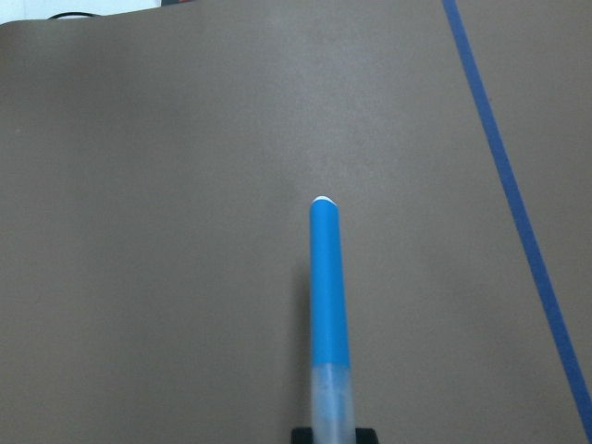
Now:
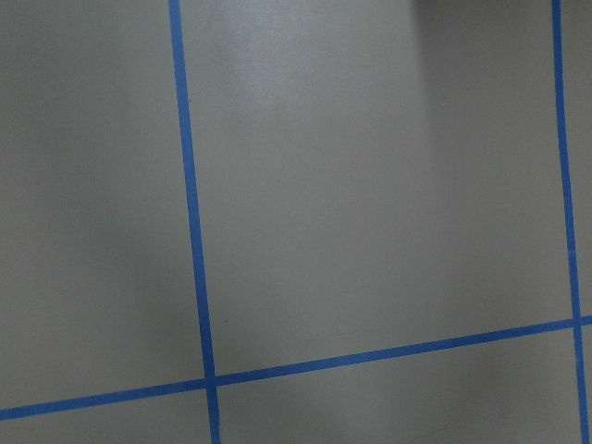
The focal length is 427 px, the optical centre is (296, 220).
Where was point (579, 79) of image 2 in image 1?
out of view
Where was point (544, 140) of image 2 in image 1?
out of view
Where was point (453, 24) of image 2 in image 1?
out of view
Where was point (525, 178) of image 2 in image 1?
out of view
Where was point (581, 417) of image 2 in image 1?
out of view
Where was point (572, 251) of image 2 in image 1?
out of view
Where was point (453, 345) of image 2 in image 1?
out of view
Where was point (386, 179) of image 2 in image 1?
out of view
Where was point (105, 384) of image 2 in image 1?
out of view
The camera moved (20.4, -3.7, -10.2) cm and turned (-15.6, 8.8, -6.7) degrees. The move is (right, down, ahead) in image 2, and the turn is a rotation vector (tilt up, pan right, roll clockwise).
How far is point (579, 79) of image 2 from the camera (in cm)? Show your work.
In image 1: out of view, so can't triangulate
Depth ~ 46.7 cm
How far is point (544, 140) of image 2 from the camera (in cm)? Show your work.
In image 1: out of view, so can't triangulate
Depth ~ 46.2 cm
